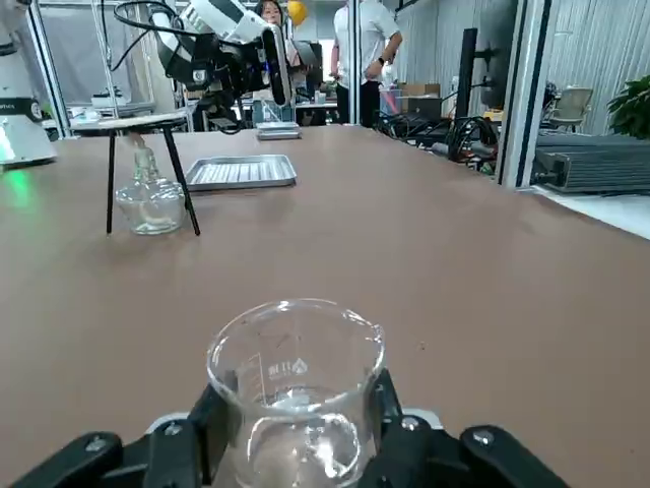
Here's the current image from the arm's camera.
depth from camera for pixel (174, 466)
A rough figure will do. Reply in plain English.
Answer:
Maybe 8 cm.
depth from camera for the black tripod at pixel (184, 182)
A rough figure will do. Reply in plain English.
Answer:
Maybe 45 cm.
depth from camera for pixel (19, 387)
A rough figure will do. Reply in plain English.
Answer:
Maybe 23 cm.
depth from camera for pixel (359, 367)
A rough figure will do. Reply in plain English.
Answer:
Maybe 16 cm.
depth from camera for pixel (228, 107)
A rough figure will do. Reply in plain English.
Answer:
Maybe 62 cm.
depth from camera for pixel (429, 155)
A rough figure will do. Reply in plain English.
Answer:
Maybe 95 cm.
